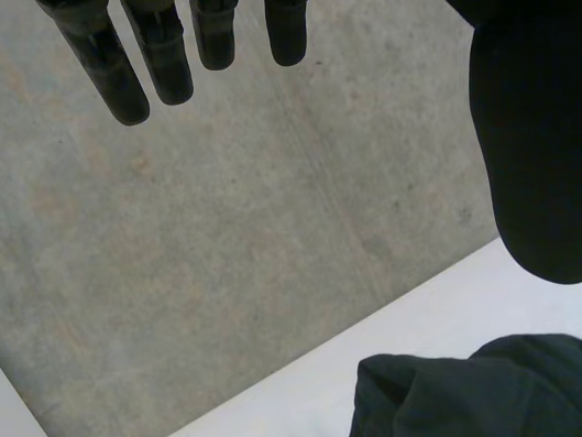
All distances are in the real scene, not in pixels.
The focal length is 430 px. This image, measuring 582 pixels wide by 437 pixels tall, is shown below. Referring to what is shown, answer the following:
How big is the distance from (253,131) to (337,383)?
16.07 inches

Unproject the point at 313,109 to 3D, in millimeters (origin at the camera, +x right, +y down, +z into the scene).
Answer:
(36, -180, 713)

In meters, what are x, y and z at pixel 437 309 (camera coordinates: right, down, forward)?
(0.234, 0.146, 0.686)

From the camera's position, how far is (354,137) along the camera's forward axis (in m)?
0.732

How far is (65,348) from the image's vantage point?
66.3cm

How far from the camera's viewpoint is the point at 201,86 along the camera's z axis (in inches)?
26.51

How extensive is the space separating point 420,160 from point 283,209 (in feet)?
0.860

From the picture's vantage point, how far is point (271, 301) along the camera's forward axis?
72.5cm

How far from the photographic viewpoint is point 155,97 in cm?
66.0

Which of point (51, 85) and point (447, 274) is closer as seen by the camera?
point (51, 85)

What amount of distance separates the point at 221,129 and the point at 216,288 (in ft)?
0.841

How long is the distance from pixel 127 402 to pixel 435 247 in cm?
58.4

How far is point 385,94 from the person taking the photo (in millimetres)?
737

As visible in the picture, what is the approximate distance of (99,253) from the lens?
66.2 centimetres

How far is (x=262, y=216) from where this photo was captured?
71.0 cm

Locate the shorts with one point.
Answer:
(495,411)
